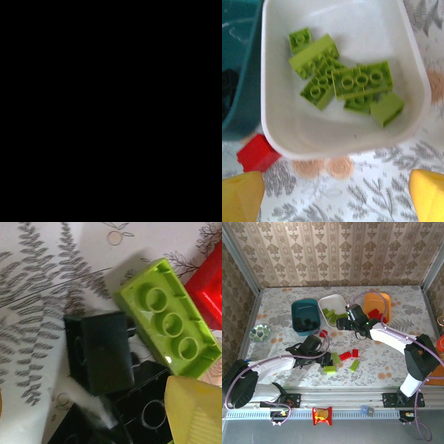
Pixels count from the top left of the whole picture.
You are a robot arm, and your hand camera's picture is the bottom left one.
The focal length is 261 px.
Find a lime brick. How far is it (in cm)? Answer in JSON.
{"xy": [169, 319], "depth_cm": 13.8}
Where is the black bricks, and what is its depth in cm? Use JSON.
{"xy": [99, 352], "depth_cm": 10.2}
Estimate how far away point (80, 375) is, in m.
0.115
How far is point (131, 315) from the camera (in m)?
0.131
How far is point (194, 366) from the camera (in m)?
0.142
